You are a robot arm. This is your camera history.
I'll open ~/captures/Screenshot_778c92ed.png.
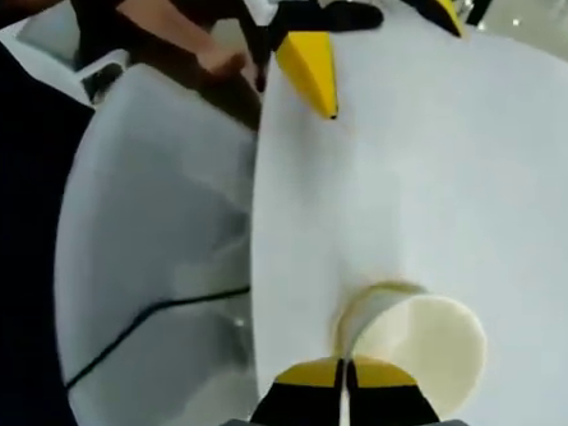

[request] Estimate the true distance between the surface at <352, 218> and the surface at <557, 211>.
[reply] Straight line: 27.3 centimetres.
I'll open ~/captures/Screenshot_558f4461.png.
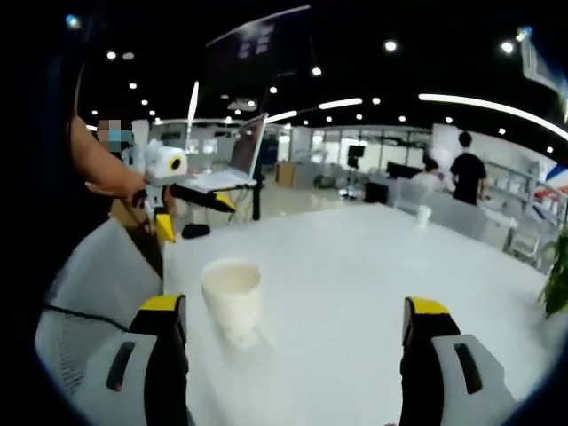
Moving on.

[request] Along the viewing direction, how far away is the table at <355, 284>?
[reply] Approximately 37.3 centimetres.
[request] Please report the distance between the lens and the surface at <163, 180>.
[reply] I'd estimate 26.6 centimetres.
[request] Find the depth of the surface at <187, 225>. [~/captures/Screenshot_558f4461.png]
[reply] About 53.5 centimetres from the camera.
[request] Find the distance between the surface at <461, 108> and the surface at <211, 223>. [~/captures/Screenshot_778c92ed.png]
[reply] About 32.2 centimetres apart.
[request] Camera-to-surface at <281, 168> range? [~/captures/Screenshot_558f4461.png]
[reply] Maybe 551.8 centimetres.
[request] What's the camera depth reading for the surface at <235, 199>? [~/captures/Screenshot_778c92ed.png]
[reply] 29.5 centimetres.
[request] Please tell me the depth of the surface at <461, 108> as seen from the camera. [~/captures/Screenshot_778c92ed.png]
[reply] About 26.6 centimetres from the camera.
